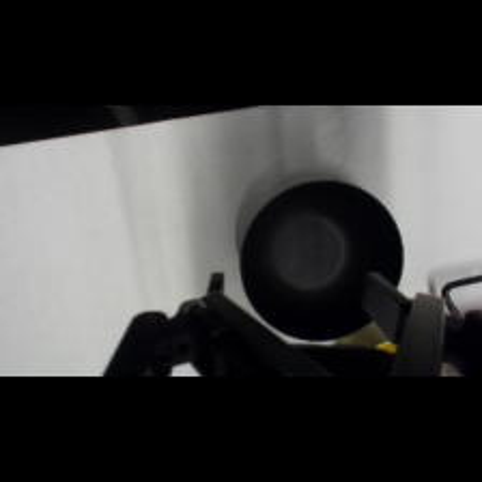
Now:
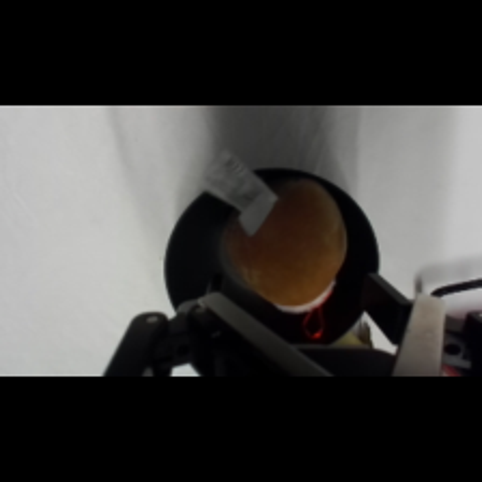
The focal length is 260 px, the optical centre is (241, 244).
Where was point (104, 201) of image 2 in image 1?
[182, 211]
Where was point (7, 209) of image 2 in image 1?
[104, 217]
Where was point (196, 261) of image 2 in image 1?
[255, 257]
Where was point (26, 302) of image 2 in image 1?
[101, 297]
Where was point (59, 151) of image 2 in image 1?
[153, 173]
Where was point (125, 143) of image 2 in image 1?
[205, 168]
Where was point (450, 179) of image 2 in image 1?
[444, 199]
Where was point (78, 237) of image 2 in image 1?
[156, 240]
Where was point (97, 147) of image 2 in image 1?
[183, 171]
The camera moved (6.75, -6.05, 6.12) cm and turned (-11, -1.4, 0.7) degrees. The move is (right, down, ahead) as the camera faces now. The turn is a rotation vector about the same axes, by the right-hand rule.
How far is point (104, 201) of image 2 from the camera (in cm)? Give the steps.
Match in image 1: (182, 211)
Lens distortion: small
With the camera's turn undone = (182, 211) rotated by (11, 1.4, -0.7) degrees = (185, 159)
Shift in x = 185 - 104 = 81 px
Pixels from centre = 185 - 241 = -56 px
Depth = (focal length · move right - pixels from centre · move ahead) / shift = (260 · 6.75 - (-56) · 6.12) / 81 = (1755 - (-342.72)) / 81 = 2097.72 / 81 = 25.9 cm
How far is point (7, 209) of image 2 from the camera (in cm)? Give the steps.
Match in image 1: (104, 217)
Lens distortion: small
With the camera's turn undone = (104, 217) rotated by (11, 1.4, -0.7) degrees = (106, 167)
Shift in x = 106 - 7 = 99 px
Pixels from centre = 106 - 241 = -135 px
Depth = (focal length · move right - pixels from centre · move ahead) / shift = (260 · 6.75 - (-135) · 6.12) / 99 = (1755 - (-826.2)) / 99 = 2581.2 / 99 = 26.1 cm
